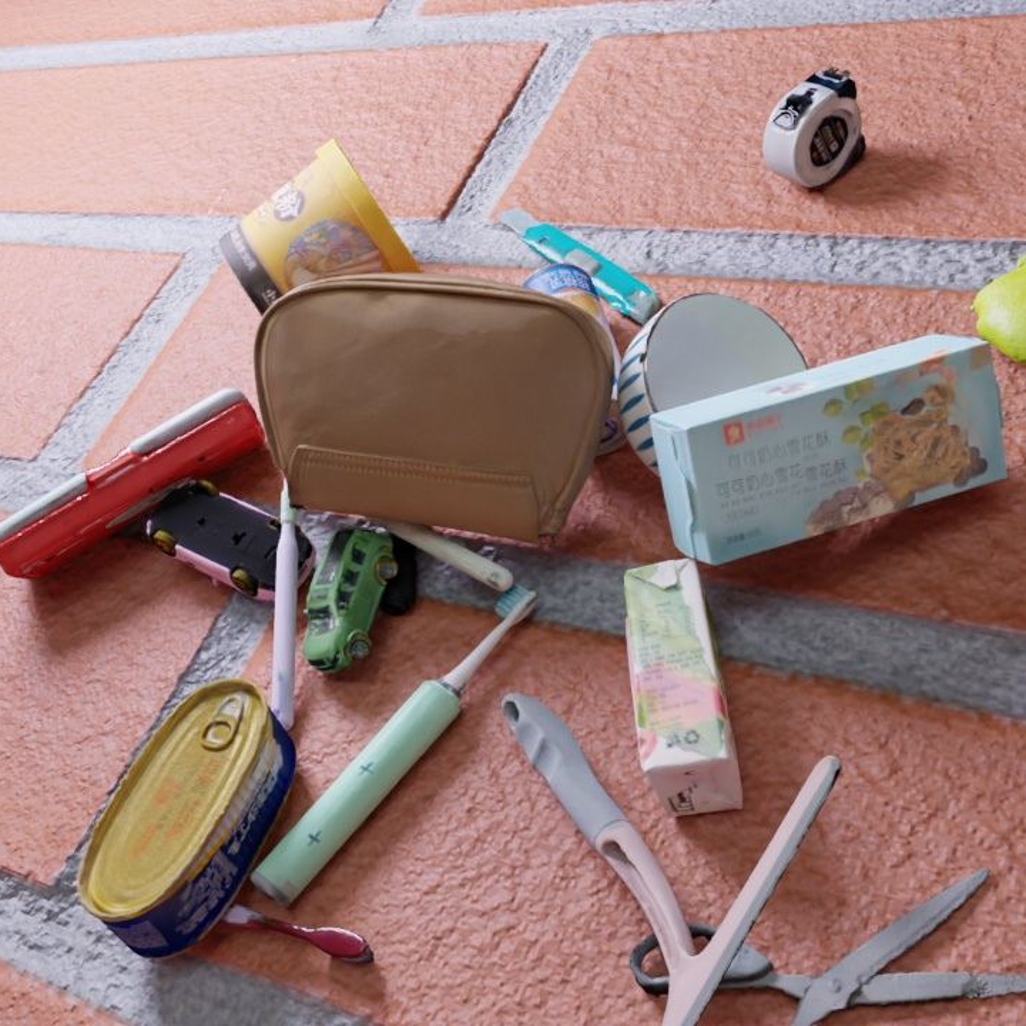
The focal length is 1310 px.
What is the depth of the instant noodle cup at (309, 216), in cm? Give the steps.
Endpoints: (244, 290), (377, 202)
Physical span ~ 11.8 cm
Span in pixels = sqrt((377 - 244)**2 + (290 - 202)**2) = 159 px
Depth = focal length * physical span / span in pixels = 1310 * 11.8 / 159 = 97.2 cm
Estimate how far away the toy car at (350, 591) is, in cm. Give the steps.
Endpoints: (371, 528), (321, 672)
Physical span ~ 9.0 cm
Span in pixels = sqrt((371 - 321)**2 + (672 - 528)**2) = 152 px
Depth = focal length * physical span / span in pixels = 1310 * 9.0 / 152 = 77.6 cm
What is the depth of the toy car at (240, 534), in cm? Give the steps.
Endpoints: (158, 506), (308, 579)
Physical span ~ 10.8 cm
Span in pixels = sqrt((308 - 158)**2 + (579 - 506)**2) = 167 px
Depth = focal length * physical span / span in pixels = 1310 * 10.8 / 167 = 84.7 cm
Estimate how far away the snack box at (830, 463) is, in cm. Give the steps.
Endpoints: (663, 495), (1001, 398)
Physical span ~ 18.2 cm
Span in pixels = sqrt((1001 - 663)**2 + (495 - 398)**2) = 352 px
Depth = focal length * physical span / span in pixels = 1310 * 18.2 / 352 = 67.7 cm
